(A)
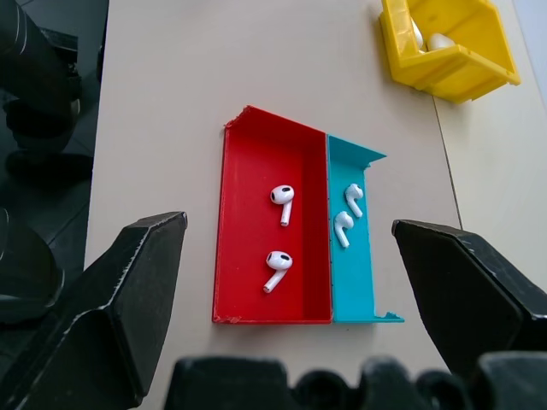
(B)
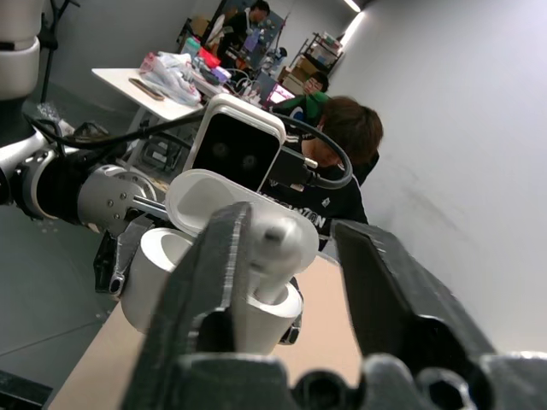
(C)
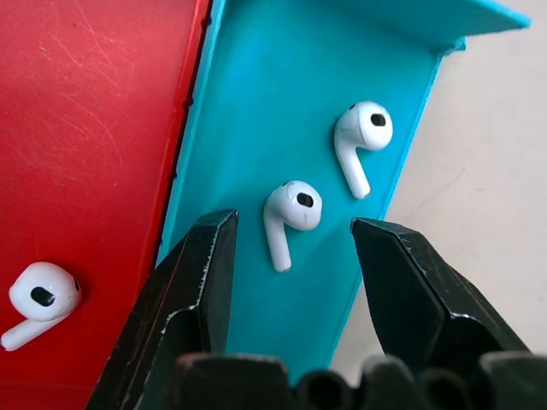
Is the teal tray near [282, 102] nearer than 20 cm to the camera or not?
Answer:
Yes
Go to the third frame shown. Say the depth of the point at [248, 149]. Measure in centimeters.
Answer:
10.0 cm
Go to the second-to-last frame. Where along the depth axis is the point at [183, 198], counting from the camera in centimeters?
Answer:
16.1 cm
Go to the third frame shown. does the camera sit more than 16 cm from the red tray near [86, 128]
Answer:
No
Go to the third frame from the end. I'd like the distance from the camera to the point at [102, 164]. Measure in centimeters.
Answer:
20.8 cm
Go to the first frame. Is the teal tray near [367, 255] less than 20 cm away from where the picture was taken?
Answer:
No
